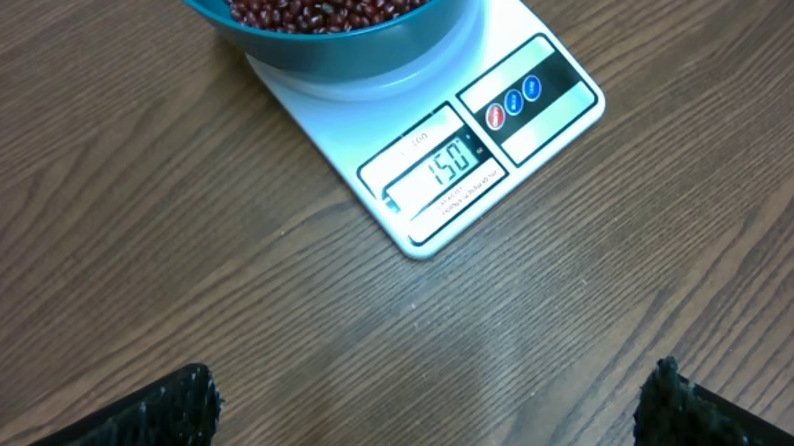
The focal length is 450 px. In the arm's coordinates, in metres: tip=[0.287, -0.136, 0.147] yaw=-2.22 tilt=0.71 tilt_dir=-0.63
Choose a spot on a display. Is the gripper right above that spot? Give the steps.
Display: at (451, 161)
Going straight down, the gripper lands at: (435, 365)
Gap right in the picture ≈ 0.007 m
Gap up in the picture ≈ 0.111 m
Picture right, in the arm's axes = (cos(yaw), sin(yaw)) = (cos(-2.22), sin(-2.22)) = (-0.605, -0.797)
Picture up, in the arm's axes = (-sin(yaw), cos(yaw)) = (0.797, -0.605)
Move = gap right · picture right + gap up · picture up = 0.007 · (-0.605, -0.797) + 0.111 · (0.797, -0.605) = (0.084, -0.073) m
Target = tip + move = (0.287, -0.136) + (0.084, -0.073) = (0.371, -0.209) m
Distance to move = √(0.084² + (-0.073)²) = 0.111 m
Lined up (within 0.02 m)? 0.111 ≥ 0.02, so no
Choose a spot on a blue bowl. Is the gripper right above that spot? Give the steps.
Blue bowl: at (361, 52)
Going straight down, the gripper lands at: (435, 365)
Gap right in the picture ≈ -0.033 m
Gap up in the picture ≈ 0.132 m
Picture right, in the arm's axes = (cos(yaw), sin(yaw)) = (cos(-2.22), sin(-2.22)) = (-0.605, -0.797)
Picture up, in the arm's axes = (-sin(yaw), cos(yaw)) = (0.797, -0.605)
Move = gap right · picture right + gap up · picture up = -0.033 · (-0.605, -0.797) + 0.132 · (0.797, -0.605) = (0.125, -0.054) m
Target = tip + move = (0.287, -0.136) + (0.125, -0.054) = (0.412, -0.190) m
Distance to move = √(0.125² + (-0.054)²) = 0.136 m
Lined up (within 0.02 m)? 0.136 ≥ 0.02, so no
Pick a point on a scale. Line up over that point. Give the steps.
Scale: at (436, 134)
Going straight down, the gripper lands at: (435, 365)
Gap right in the picture ≈ -0.001 m
Gap up in the picture ≈ 0.127 m
Picture right, in the arm's axes = (cos(yaw), sin(yaw)) = (cos(-2.22), sin(-2.22)) = (-0.605, -0.797)
Picture up, in the arm's axes = (-sin(yaw), cos(yaw)) = (0.797, -0.605)
Move = gap right · picture right + gap up · picture up = -0.001 · (-0.605, -0.797) + 0.127 · (0.797, -0.605) = (0.102, -0.076) m
Target = tip + move = (0.287, -0.136) + (0.102, -0.076) = (0.389, -0.212) m
Distance to move = √(0.102² + (-0.076)²) = 0.127 m
Already lined up (within 0.02 m)? 0.127 ≥ 0.02, so no
